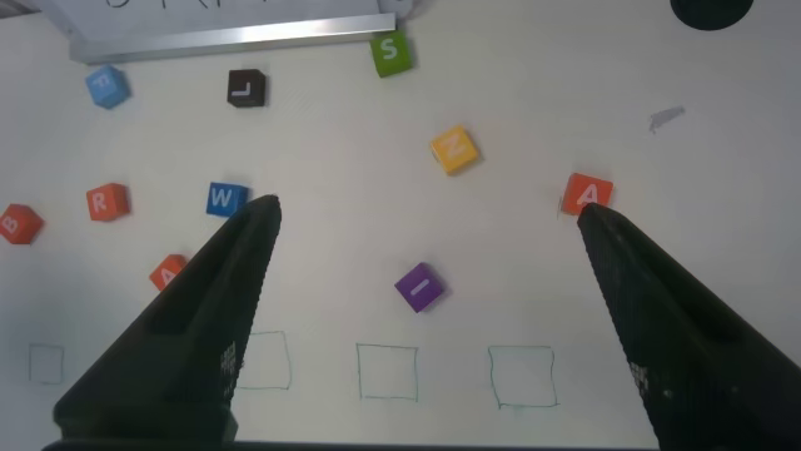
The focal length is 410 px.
Width of the block at (107, 83) greater than 86mm? Reply YES or NO.
NO.
what is distance of the block at (107, 83) to the camera
About 391mm.
